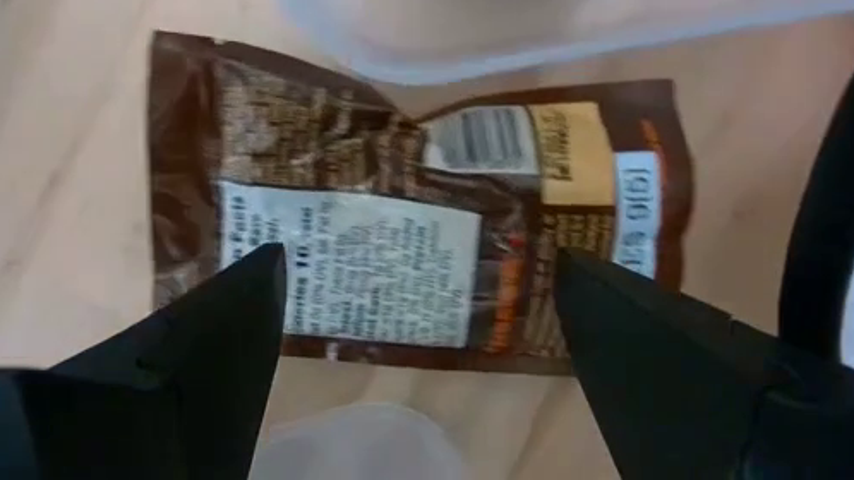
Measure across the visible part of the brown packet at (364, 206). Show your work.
True size ≈ 12.1 cm
Edge pixels: (151, 186), (680, 237)
Size in pixels = √((680 − 151)² + (237 − 186)²) = 531 px
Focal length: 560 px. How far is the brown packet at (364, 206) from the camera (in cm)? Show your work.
Distance from the camera = focal length × true size / size in pixels = 560 × 12.1 / 531 = 12.8 cm
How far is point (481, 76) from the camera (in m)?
0.138
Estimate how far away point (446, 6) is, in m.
0.136
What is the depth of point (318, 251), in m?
0.133
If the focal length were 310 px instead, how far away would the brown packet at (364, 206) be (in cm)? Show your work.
Distance from the camera = focal length × true size / size in pixels = 310 × 12.1 / 531 = 7.1 cm
